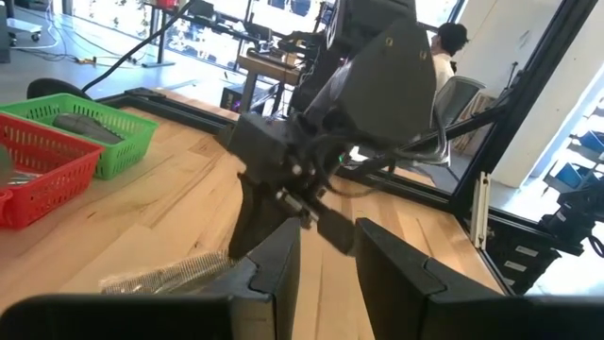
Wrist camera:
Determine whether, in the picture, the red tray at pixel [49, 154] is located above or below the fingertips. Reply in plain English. The red tray at pixel [49, 154] appears above the fingertips in the picture.
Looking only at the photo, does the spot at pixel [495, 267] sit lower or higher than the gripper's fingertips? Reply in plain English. In the photo, the spot at pixel [495, 267] appears lower than the gripper's fingertips.
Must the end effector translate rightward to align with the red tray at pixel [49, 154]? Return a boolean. False
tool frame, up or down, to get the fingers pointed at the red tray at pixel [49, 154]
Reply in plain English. You'd move down.
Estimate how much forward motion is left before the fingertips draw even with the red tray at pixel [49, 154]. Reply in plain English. That'd be 9.8 inches.
